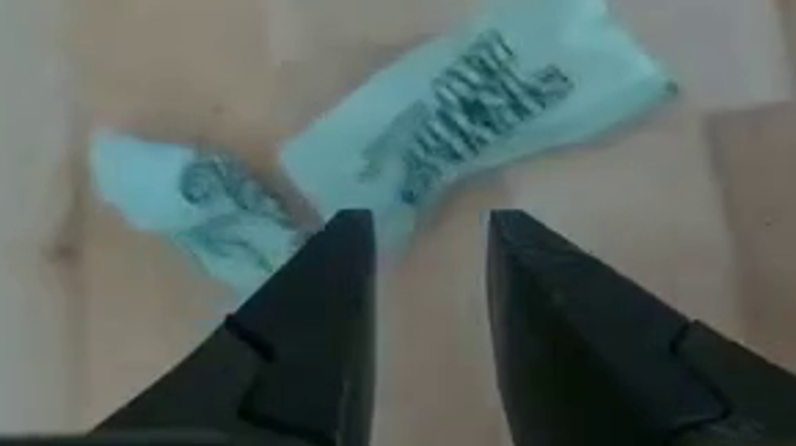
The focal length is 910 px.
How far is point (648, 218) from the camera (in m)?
0.137
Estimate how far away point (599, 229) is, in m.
0.140
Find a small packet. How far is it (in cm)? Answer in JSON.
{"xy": [538, 78], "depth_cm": 14.4}
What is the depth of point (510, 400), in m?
0.098
